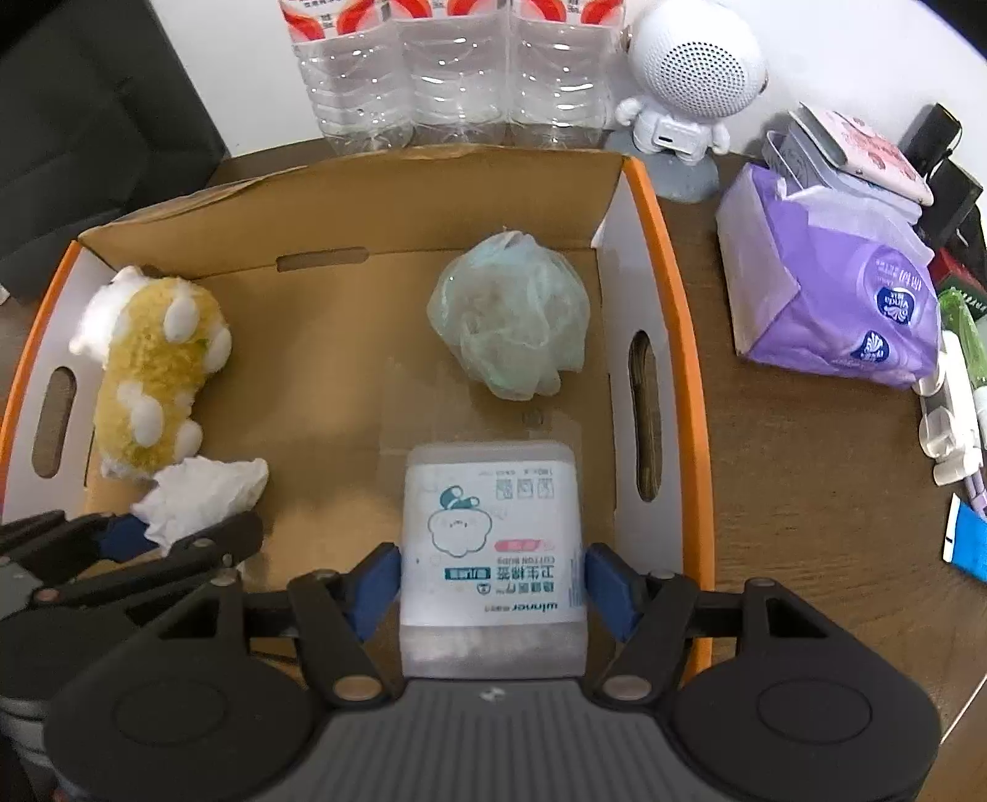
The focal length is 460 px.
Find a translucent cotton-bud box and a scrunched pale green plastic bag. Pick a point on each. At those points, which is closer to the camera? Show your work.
Translucent cotton-bud box: at (490, 543), depth ≈ 13.0 cm
Scrunched pale green plastic bag: at (508, 327), depth ≈ 15.8 cm
Comparison: 13.0 < 15.8
Closer to the camera: translucent cotton-bud box
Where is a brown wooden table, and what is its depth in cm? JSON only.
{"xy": [802, 468], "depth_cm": 19.6}
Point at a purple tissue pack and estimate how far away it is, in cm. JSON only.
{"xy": [832, 290], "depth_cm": 16.5}
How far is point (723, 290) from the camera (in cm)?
22.4
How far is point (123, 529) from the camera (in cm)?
13.6
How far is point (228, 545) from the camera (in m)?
0.14
